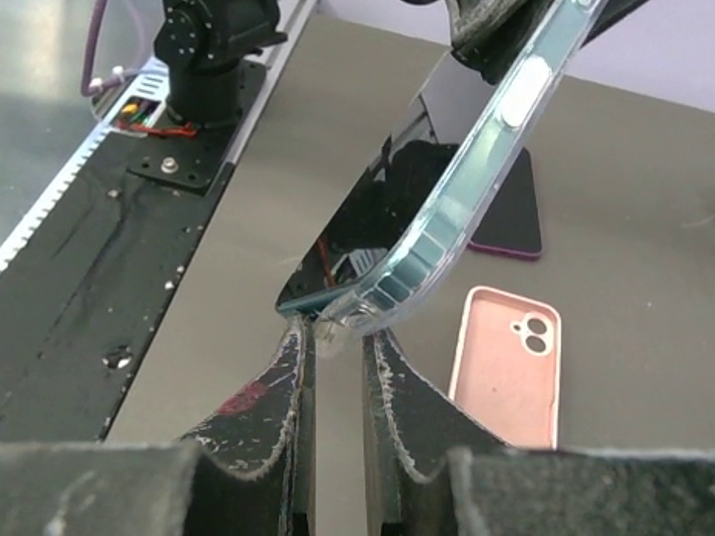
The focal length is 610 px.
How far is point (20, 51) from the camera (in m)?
0.584
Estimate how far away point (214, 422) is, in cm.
8.1
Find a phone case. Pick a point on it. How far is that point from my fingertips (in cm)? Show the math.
Where the fingertips would meet: pixel (349, 331), depth ≈ 14.9 cm
Phone case: pixel (507, 356), depth ≈ 45.1 cm
Forward = object depth - fingertip depth = 45.1 - 14.9 = 30.2 cm
Right of the fingertips ≈ 11.0 cm
Down from the fingertips ≈ 6.0 cm
Distance = √(forward² + right² + down²) = √(30.2² + 11.0² + 6.0²) = 32.7 cm
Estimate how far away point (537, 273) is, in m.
0.515
